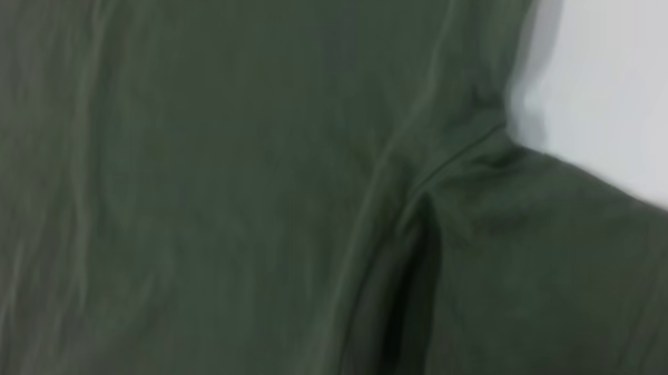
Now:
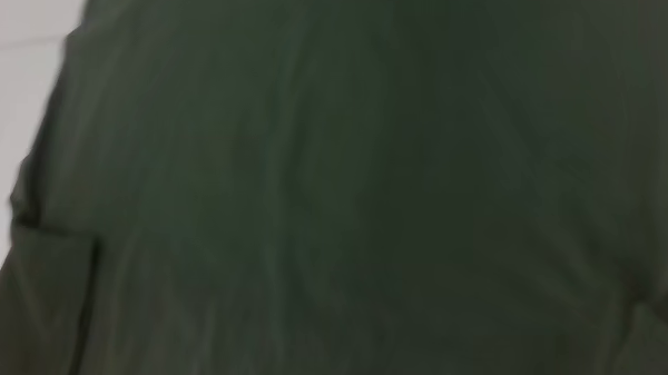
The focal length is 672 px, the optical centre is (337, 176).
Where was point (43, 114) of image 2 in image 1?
out of view
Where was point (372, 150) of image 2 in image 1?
[178, 66]
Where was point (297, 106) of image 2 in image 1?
[105, 30]
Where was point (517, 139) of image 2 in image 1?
[315, 35]
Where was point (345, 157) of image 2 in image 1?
[152, 77]
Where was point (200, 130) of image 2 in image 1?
[9, 70]
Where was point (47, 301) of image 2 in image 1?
out of view
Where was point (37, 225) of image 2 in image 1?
out of view
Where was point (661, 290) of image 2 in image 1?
[449, 168]
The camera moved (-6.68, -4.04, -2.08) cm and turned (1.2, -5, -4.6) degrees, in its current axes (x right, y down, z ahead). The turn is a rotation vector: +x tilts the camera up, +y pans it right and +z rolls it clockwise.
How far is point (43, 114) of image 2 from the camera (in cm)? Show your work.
Match in image 1: out of view, so can't triangulate
Estimated depth ≈ 56.4 cm
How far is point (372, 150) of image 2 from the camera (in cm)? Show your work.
Match in image 1: (178, 66)
Lens distortion: small
Without the rotation = (178, 66) rotated by (-1.2, 5, 4.6) degrees = (248, 72)
Disparity in x = 248 − 372 = -124 px
Pixels from centre = 248 − 337 = -89 px
Depth = (focal length × move right − pixels from centre × move ahead) ÷ disparity = (672 × (-6.68) − (-89) × (-2.08)) ÷ (-124) = (-4488.96 − 185.12) ÷ (-124) = -4674.08 ÷ (-124) = 37.7 cm
